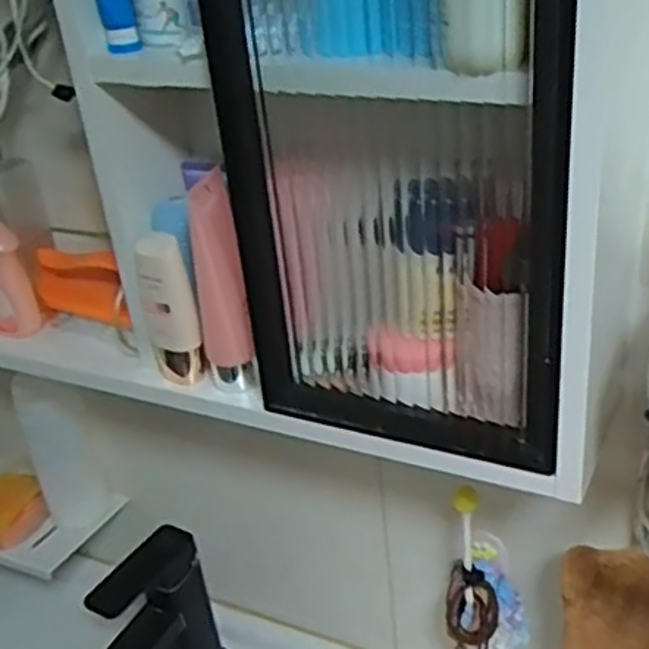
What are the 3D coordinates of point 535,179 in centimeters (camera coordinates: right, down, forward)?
(10.4, -7.2, 40.2)

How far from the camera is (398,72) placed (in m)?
0.41

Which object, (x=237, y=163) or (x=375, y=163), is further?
(x=375, y=163)

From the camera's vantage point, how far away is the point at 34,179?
707mm

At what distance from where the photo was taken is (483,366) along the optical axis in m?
0.48

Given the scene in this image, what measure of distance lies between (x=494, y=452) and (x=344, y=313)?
19.9 centimetres

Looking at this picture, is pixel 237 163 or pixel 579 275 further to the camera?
pixel 237 163

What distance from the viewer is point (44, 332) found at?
0.69 m

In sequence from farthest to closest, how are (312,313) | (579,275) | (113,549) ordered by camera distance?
(113,549), (312,313), (579,275)

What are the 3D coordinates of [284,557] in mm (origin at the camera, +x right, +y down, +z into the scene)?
(-44, 261, 935)

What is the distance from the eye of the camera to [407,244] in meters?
0.58

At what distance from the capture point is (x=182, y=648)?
82.7 cm

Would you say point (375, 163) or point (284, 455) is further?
point (284, 455)

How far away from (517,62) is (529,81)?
1.0cm

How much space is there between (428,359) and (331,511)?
475 millimetres

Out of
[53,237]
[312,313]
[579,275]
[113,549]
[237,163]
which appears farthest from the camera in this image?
[113,549]

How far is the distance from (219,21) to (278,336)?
19.2cm

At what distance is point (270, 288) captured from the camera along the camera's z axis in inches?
20.62

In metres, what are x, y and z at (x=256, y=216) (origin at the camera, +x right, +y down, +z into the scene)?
(-0.040, -0.065, 0.502)

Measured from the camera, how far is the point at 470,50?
389 millimetres

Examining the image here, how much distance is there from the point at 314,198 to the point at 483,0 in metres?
0.26

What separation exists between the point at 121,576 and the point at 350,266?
13.99 inches

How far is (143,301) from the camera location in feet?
1.93
